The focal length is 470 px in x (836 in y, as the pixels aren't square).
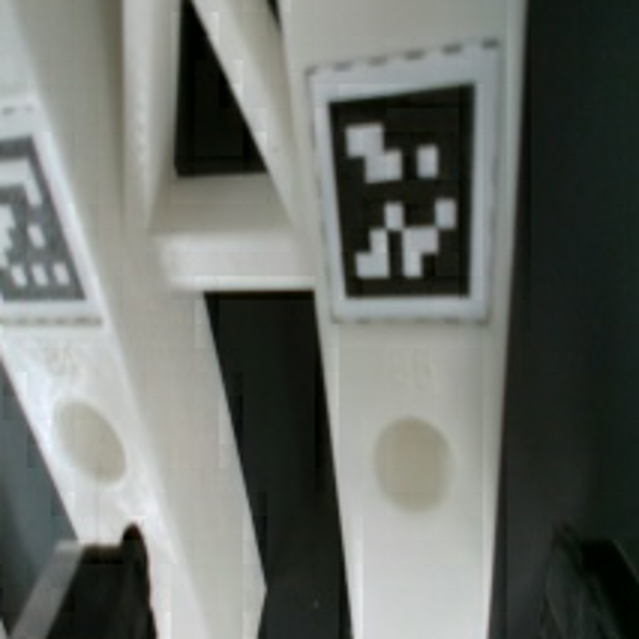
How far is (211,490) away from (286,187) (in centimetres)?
6.1

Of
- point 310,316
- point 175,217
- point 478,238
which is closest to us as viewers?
point 478,238

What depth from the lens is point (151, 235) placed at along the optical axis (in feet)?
0.305

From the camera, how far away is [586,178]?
0.095m

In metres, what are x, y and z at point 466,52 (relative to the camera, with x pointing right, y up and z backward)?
(0.019, 0.020, -0.062)

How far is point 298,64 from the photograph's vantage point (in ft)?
0.223

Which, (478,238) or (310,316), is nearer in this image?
(478,238)

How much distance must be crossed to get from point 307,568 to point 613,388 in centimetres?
9.6

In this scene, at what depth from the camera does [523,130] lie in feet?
0.306

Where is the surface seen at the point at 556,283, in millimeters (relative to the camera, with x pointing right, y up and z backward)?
(52, 4, -105)

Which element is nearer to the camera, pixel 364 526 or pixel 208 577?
pixel 364 526

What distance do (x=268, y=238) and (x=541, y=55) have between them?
5.4 cm

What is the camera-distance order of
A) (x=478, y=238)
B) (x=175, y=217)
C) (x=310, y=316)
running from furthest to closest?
(x=310, y=316) → (x=175, y=217) → (x=478, y=238)

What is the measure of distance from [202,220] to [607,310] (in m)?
0.087

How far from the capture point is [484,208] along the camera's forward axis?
0.070 m

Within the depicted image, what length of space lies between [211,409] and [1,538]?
13.2 centimetres

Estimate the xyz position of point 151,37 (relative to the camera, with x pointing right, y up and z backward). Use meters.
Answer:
(-0.029, 0.027, -0.081)

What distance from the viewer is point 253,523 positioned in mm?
156

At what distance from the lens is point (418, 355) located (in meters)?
0.082

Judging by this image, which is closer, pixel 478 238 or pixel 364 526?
pixel 478 238

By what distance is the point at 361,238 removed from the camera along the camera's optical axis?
76 mm

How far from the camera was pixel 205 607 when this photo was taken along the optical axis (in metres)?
0.123

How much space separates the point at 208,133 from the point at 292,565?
0.091m
